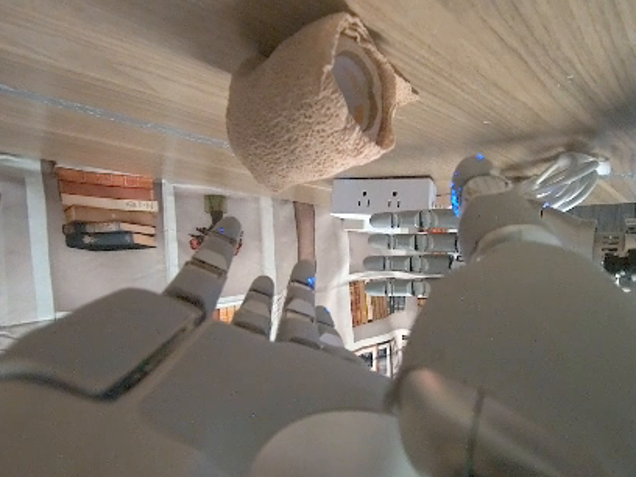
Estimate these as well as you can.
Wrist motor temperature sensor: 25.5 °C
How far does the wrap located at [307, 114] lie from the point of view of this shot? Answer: 6.0 inches
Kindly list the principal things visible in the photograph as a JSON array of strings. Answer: ["robotic hands", "tan textured roll-like object", "white electrical outlet unit", "white cable", "wooden surface", "backdrop with shelves and books"]
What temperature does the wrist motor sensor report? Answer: 25.5 °C
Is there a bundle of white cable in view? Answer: Yes, there is.
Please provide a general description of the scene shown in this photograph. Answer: Grey robotic hands extend towards a wooden surface on which a tan, rough-textured, roll-like object rests. A white unit with electrical outlets and a bundle of white cable are also visible. Behind them is a backdrop depicting shelves with books.
